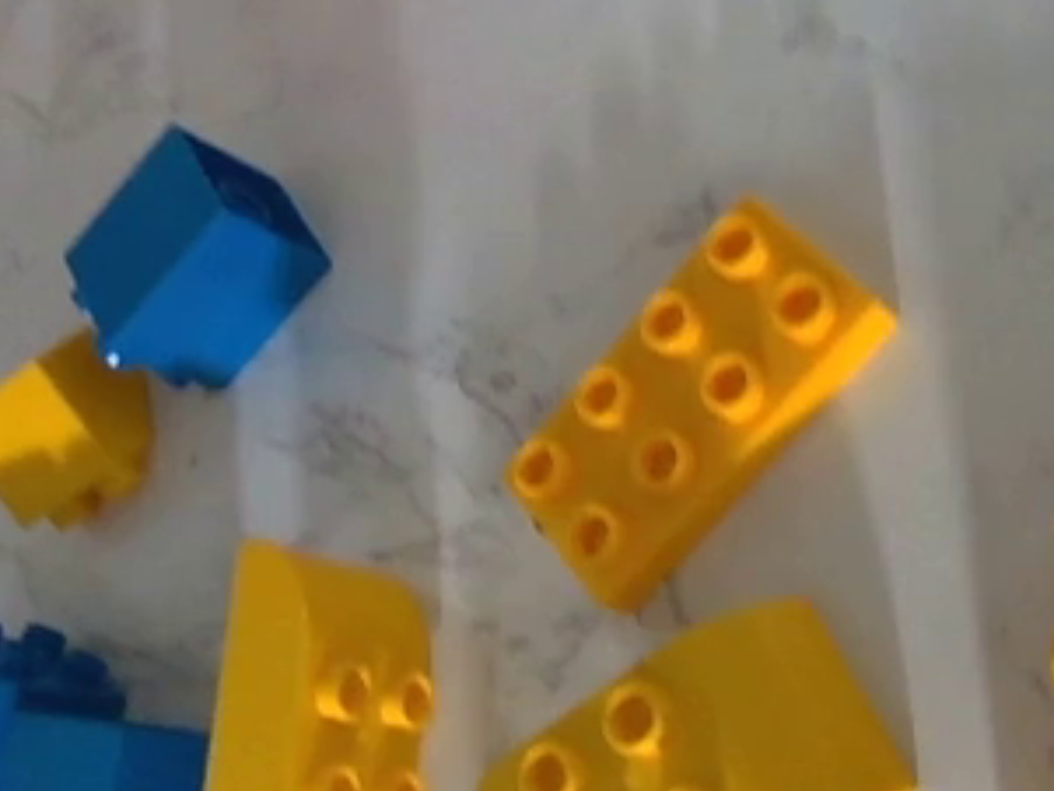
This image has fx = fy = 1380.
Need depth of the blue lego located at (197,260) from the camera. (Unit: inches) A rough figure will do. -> 11in
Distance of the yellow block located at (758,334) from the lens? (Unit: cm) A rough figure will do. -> 21cm
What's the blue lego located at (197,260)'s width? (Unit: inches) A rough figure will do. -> 2in
